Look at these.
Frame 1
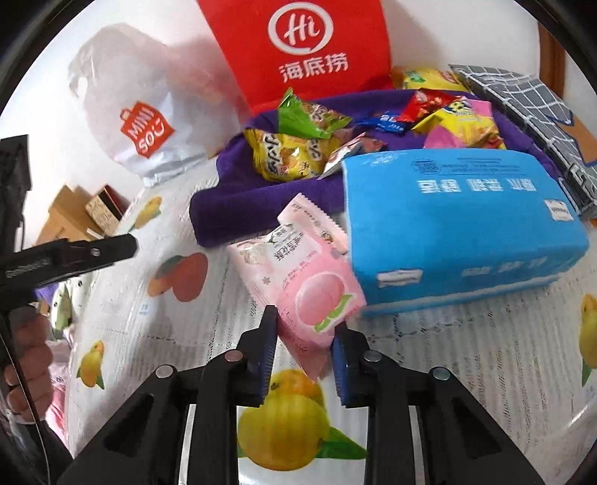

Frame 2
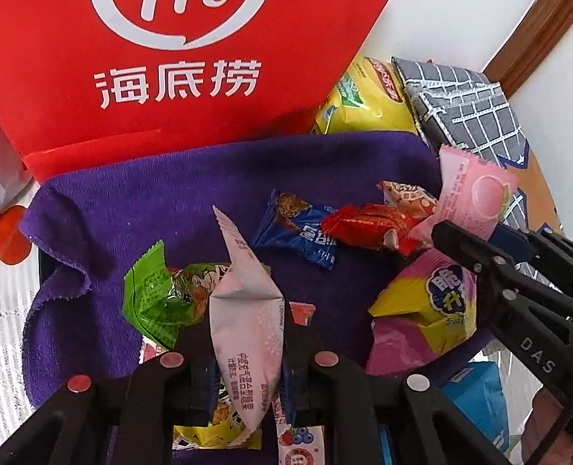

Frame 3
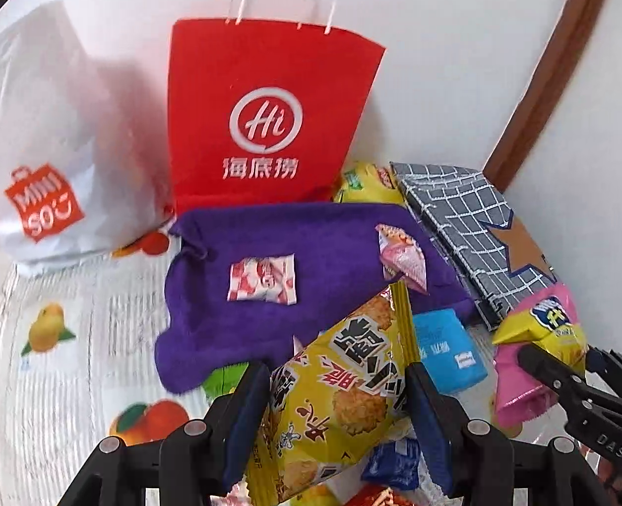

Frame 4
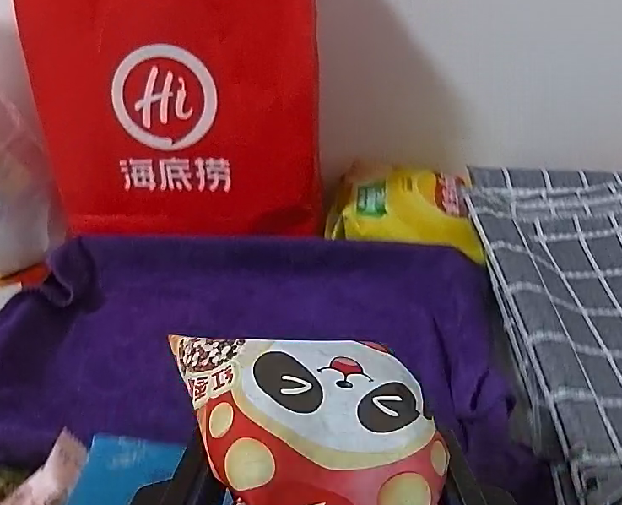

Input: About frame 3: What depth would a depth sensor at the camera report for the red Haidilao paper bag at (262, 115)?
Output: I'd say 32.3 cm.
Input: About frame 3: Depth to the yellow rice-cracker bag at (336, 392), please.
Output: I'd estimate 9.2 cm.
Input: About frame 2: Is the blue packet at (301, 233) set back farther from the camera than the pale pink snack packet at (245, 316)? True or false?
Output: true
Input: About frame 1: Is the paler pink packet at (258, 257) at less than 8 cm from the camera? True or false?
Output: false
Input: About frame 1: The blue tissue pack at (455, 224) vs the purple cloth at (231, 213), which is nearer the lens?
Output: The blue tissue pack.
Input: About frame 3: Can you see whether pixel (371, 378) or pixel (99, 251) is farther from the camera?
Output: Pixel (99, 251), by depth.
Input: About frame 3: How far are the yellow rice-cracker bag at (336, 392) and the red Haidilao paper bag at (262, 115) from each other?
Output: Around 31.6 cm, point to point.
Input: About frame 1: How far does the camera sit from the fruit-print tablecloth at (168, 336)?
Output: The depth is 16.0 cm.
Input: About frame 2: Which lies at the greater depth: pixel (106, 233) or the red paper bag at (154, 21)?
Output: Pixel (106, 233) is the more distant one.
